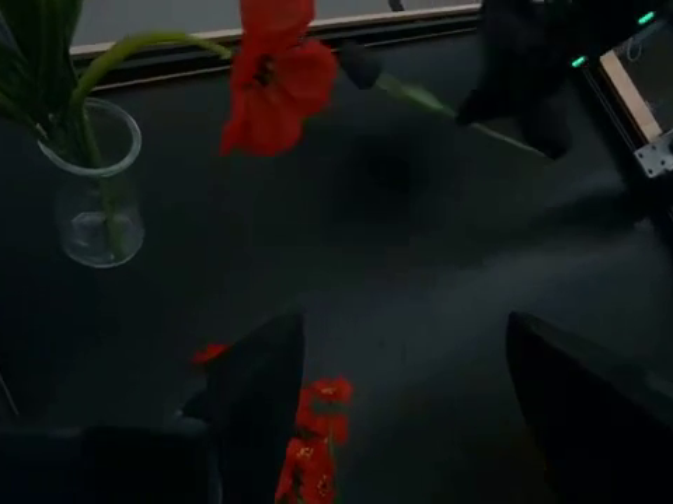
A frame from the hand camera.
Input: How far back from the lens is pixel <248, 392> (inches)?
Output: The estimated depth of pixel <248, 392> from the camera is 2.8 inches.
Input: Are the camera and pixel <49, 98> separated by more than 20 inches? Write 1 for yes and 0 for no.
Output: 0
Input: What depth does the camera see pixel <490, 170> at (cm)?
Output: The estimated depth of pixel <490, 170> from the camera is 58.4 centimeters.
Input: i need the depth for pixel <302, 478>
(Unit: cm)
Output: In camera coordinates, pixel <302, 478> has a depth of 33.4 centimeters.
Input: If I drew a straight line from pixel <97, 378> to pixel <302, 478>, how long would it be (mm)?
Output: From pixel <97, 378> to pixel <302, 478> it is 166 millimeters.
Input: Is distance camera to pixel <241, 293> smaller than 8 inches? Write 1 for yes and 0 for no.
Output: 0
